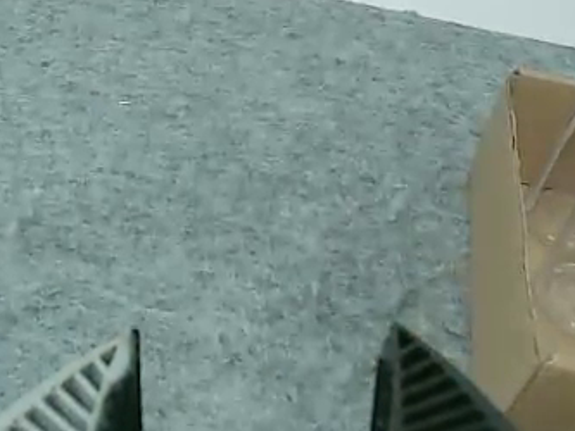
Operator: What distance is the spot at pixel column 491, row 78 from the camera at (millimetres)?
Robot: 402 mm
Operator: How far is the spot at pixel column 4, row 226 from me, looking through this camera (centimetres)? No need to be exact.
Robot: 28 cm
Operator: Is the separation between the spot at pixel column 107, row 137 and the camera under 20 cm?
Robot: No
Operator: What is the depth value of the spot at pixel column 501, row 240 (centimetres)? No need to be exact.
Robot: 28 cm
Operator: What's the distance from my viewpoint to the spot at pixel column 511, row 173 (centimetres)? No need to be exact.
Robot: 28 cm
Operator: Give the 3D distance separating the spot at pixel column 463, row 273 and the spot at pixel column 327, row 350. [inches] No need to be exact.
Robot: 3 in
